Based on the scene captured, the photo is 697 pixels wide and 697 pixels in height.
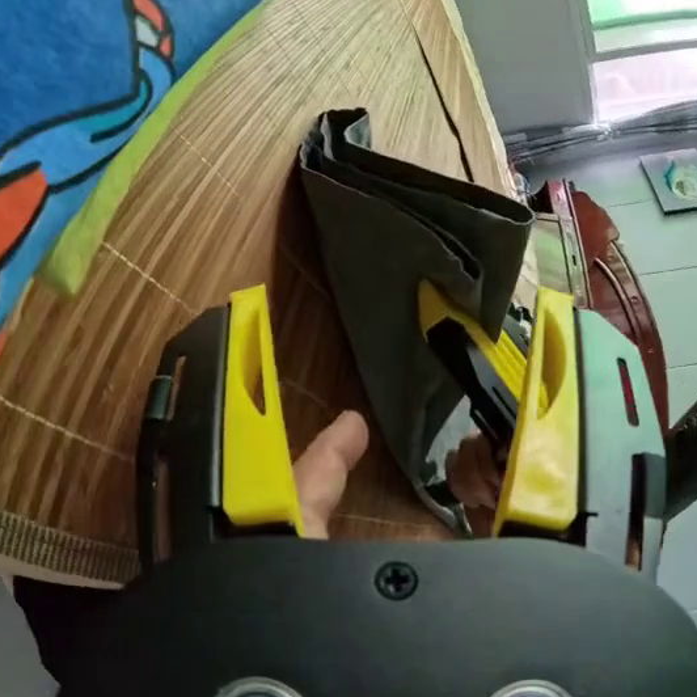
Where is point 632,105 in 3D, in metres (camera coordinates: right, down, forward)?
(2.188, -1.832, 1.891)

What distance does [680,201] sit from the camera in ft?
5.740

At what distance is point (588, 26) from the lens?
1445 mm

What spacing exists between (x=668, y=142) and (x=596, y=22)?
1129 millimetres

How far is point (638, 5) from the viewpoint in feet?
4.017

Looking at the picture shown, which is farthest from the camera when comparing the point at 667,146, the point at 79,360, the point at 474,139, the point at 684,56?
the point at 667,146

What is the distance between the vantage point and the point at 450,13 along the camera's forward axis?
99.6cm

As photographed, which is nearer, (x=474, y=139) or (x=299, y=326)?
(x=299, y=326)

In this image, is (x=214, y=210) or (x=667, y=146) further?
(x=667, y=146)

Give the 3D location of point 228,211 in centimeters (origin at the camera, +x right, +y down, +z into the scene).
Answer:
(-7.3, -7.9, 20.4)

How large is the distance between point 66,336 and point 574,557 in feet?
0.563

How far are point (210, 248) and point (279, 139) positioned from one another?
0.114 metres

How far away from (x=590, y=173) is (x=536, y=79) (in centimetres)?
89.2

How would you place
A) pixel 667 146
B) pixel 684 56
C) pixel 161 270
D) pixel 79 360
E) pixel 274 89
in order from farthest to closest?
1. pixel 667 146
2. pixel 684 56
3. pixel 274 89
4. pixel 161 270
5. pixel 79 360

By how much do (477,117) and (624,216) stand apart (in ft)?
5.556

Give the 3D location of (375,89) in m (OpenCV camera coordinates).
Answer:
(0.027, -0.326, 0.394)

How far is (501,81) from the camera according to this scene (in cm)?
197.2

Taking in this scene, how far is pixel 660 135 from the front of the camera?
1853 mm

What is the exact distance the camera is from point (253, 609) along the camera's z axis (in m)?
0.049

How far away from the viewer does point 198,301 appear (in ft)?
0.608

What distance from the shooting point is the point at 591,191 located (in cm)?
222.2

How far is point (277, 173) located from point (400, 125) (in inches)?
12.56

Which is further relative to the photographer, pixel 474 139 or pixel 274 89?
pixel 474 139
